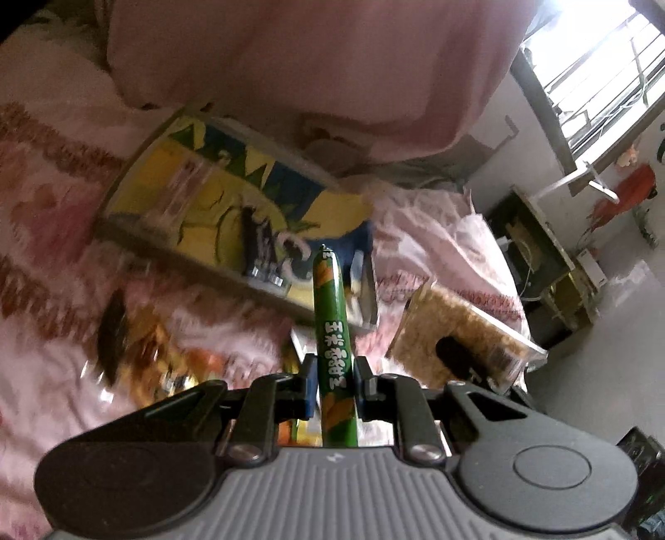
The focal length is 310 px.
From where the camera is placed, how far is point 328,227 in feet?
1.636

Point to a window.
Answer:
(603,62)

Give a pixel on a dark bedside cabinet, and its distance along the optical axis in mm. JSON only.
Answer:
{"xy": [536, 249], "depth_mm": 883}

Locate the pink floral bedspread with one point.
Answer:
(50, 249)

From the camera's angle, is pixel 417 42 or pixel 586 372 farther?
pixel 586 372

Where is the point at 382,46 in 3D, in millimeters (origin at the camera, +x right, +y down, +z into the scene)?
(86, -452, 443)

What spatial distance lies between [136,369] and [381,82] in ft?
2.013

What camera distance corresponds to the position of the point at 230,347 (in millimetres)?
293

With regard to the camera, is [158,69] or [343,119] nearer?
[158,69]

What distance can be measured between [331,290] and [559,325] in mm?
1989

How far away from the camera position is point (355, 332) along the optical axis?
391 millimetres

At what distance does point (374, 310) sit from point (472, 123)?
16.37 inches

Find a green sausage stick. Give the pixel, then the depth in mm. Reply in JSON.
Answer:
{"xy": [331, 316], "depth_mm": 155}

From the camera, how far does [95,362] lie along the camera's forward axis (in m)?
0.190

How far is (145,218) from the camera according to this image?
25.5 centimetres

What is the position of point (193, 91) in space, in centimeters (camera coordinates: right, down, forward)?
(-29.2, -40.2, 48.5)

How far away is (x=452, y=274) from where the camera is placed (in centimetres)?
58.1

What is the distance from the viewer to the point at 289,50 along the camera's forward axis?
452mm

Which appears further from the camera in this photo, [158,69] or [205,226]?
[158,69]

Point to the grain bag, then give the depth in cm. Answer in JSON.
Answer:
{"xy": [457, 332], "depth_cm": 20.3}

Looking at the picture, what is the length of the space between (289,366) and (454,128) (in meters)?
0.518

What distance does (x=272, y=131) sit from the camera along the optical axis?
624 millimetres
